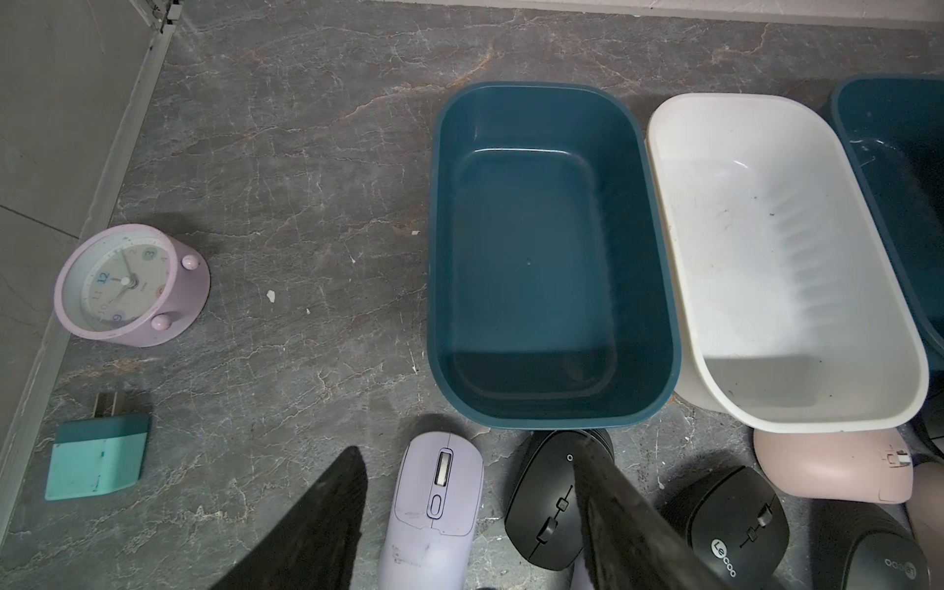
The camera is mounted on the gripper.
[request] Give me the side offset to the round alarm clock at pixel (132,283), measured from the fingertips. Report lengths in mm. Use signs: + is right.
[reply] -256
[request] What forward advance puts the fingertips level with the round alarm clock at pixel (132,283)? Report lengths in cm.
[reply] 16.0
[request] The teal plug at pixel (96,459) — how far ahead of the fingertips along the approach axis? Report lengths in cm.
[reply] 8.1
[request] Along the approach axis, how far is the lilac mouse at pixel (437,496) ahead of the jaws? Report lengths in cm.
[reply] 6.9
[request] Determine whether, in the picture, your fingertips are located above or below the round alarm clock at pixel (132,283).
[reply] below
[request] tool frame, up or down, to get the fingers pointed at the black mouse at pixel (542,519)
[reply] down
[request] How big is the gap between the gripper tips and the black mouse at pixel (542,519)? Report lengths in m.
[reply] 0.164
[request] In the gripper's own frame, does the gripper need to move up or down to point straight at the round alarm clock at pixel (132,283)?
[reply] down
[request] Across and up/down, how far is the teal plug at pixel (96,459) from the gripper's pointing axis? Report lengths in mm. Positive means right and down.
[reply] [-245, 107]
